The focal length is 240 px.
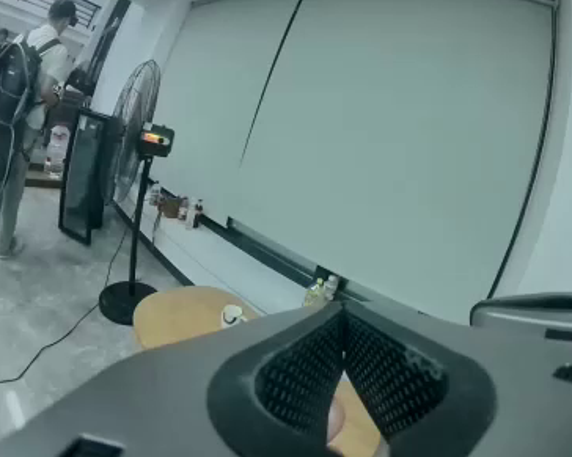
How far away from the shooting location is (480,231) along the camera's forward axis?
911 mm

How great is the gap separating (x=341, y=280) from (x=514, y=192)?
3.852 feet

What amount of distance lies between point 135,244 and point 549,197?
2.272m

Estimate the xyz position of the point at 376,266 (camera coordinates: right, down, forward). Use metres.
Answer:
(0.477, 0.214, 1.220)

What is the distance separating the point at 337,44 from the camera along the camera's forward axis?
1.231 m

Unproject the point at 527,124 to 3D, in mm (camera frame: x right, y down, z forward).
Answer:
(1158, -479, 707)

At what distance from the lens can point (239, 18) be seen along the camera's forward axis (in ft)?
5.638

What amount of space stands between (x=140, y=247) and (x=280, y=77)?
6.555 feet

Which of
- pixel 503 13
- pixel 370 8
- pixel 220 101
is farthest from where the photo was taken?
pixel 220 101

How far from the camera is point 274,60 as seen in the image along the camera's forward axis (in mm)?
1512

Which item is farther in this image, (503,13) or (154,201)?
(154,201)

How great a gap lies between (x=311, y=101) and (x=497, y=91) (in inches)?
42.89

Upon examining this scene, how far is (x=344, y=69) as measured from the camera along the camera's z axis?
1219 mm

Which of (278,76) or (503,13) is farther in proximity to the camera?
(278,76)

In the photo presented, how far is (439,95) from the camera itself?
94.0 cm

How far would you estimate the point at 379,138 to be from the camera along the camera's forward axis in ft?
3.763

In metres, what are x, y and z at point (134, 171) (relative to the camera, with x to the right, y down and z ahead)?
(-0.844, -0.282, 1.231)

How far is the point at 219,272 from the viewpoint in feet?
5.295

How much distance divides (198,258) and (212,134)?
0.988 metres

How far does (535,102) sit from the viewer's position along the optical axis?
2.167ft

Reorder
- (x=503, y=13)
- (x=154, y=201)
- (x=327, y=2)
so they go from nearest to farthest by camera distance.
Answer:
(x=503, y=13) < (x=327, y=2) < (x=154, y=201)

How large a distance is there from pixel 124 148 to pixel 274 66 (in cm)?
113.5

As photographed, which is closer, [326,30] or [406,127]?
[406,127]
